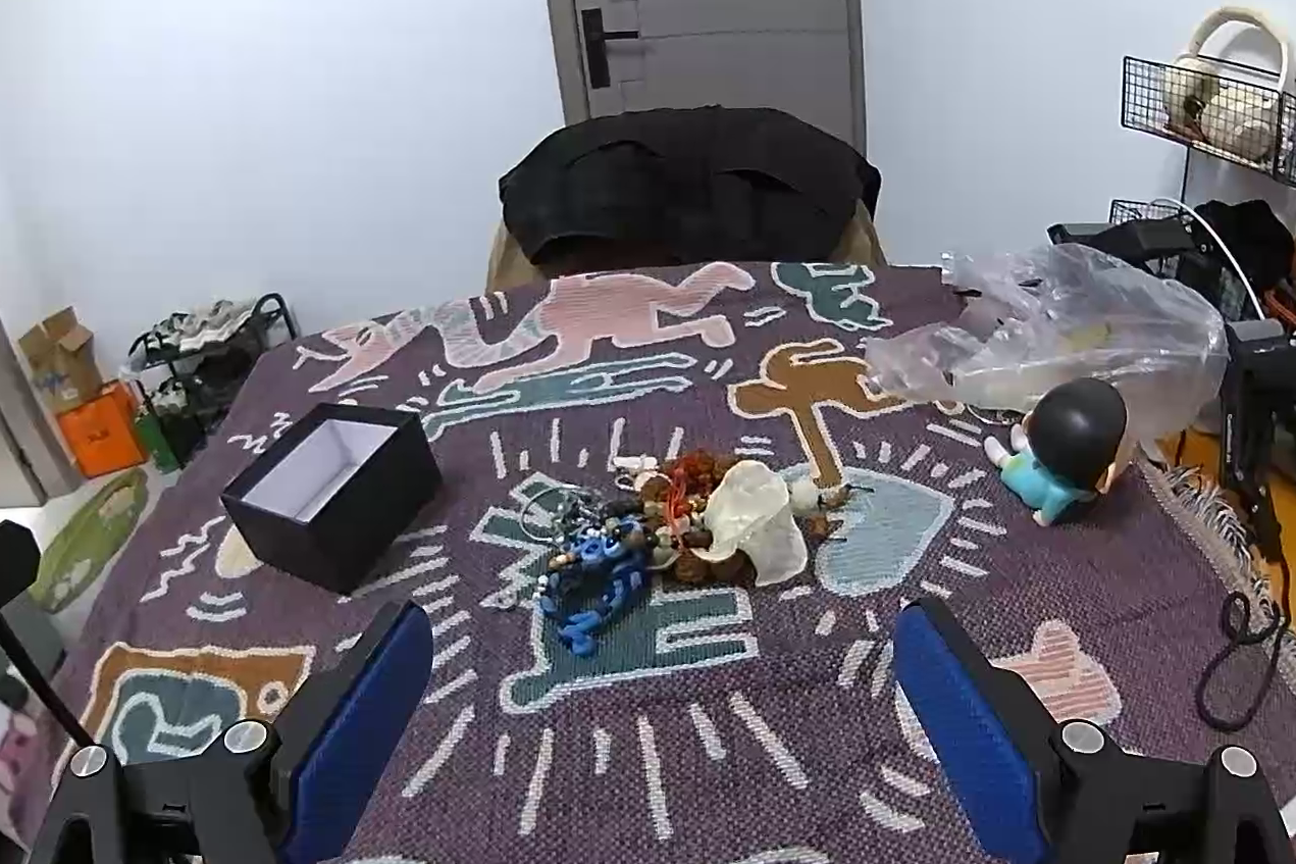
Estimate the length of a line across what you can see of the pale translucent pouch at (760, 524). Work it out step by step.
Physical size ~ 5.7 cm
Opposite edges: (709, 499), (805, 546)
Apparent size = sqrt((805 - 709)**2 + (546 - 499)**2) = 107 px
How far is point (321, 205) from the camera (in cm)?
162.1
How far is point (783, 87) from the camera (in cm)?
159.7
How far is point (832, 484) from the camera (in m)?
0.379
